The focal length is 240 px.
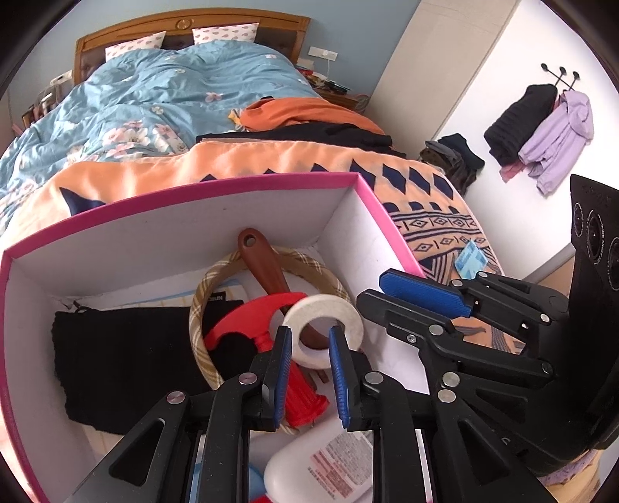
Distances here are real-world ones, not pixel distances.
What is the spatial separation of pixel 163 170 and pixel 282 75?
95.7 centimetres

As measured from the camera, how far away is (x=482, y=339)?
275mm

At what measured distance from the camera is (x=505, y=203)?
1.035 meters

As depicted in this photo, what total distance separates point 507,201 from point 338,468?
1.573m

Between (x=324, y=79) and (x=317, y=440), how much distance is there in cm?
211.3

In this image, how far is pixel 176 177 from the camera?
266 mm

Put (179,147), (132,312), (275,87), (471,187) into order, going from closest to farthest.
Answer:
(132,312) < (179,147) < (275,87) < (471,187)

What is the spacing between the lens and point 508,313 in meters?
0.102

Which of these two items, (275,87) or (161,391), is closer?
(161,391)

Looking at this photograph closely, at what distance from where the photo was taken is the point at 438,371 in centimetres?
7.6

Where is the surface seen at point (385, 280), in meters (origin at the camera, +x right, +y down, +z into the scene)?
(0.047, 0.004, 0.144)

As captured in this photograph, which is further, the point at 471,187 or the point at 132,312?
the point at 471,187

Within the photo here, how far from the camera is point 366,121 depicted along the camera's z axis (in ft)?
2.049

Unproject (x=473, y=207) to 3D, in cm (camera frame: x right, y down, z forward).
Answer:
(106.9, -43.0, 126.6)

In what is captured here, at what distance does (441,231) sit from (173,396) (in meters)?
0.417

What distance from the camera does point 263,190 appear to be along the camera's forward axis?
0.150m

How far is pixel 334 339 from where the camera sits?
10.5 cm

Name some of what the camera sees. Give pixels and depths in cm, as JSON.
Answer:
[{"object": "pink-rimmed box", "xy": [193, 190], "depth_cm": 12.4}]
